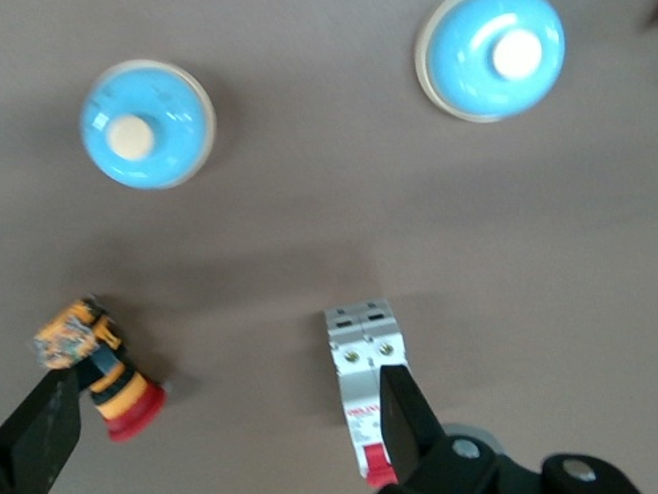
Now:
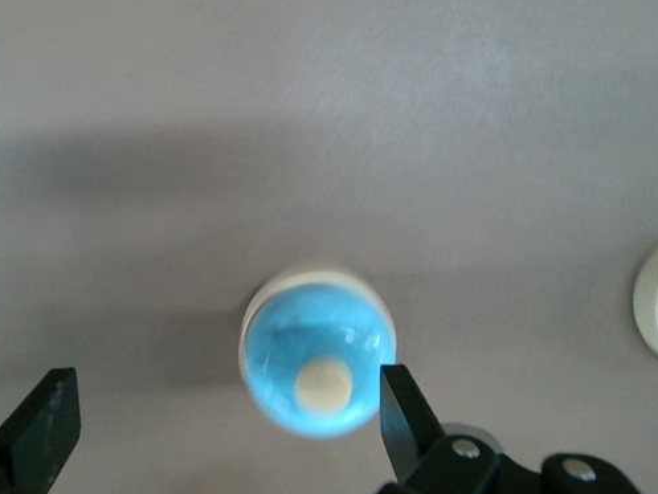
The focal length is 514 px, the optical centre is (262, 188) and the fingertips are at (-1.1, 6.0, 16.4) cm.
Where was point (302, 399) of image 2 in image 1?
[117, 150]
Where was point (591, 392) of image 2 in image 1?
[388, 145]
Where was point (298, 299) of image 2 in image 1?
[114, 78]
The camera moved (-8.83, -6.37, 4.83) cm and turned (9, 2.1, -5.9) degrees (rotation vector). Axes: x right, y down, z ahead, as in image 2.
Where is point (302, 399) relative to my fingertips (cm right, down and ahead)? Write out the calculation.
Same point in image 1: (117, 150)
Lens distortion: small
Without the rotation = (117, 150) rotated by (-9, -2.1, 5.9) degrees = (97, 215)
Disparity in x = 97 - 302 = -205 px
Pixels from centre = 97 - 262 = -165 px
Depth = (focal length * move right - pixels from centre * move ahead) / disparity = (514 * (-8.83) - (-165) * 4.83) / (-205) = (-4538.62 - (-796.95)) / (-205) = -3741.67 / (-205) = 18.3 cm
Right of the camera = (x - centre x) * depth / focal length = (302 - 262) * 18.3 / 514 = 1.4 cm
Down from the camera = (y - centre y) * depth / focal length = (399 - 188) * 18.3 / 514 = 7.5 cm
Offset = (right, down, depth) - fingertips = (1.4, 7.5, 18.3) - (-1.1, 6.0, 16.4) = (2.5, 1.5, 1.9) cm
Between the fingers? no
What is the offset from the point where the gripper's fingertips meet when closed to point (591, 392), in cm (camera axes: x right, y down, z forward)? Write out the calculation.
Same point in image 1: (388, 145)
Lens distortion: small
Without the rotation = (388, 145) rotated by (-9, -2.1, 5.9) degrees = (368, 238)
Disparity in x = 368 - 591 = -223 px
Pixels from centre = 368 - 262 = 106 px
Depth = (focal length * move right - pixels from centre * move ahead) / disparity = (514 * (-8.83) - 106 * 4.83) / (-223) = (-4538.62 - 511.98) / (-223) = -5050.6 / (-223) = 22.6 cm
Right of the camera ~ 14.6 cm
Down from the camera ~ 9.1 cm
Offset = (right, down, depth) - fingertips = (14.6, 9.1, 22.6) - (-1.1, 6.0, 16.4) = (15.7, 3.1, 6.2) cm
Between the fingers? no
